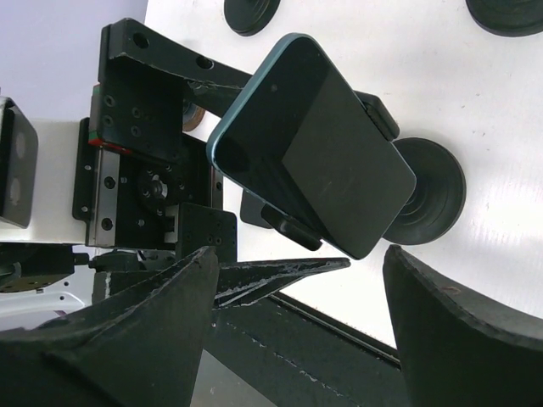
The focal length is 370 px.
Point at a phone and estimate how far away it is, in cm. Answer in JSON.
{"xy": [299, 147], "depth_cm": 17.9}
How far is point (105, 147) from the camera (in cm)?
17.4
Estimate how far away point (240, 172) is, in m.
0.164
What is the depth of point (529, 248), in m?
0.326
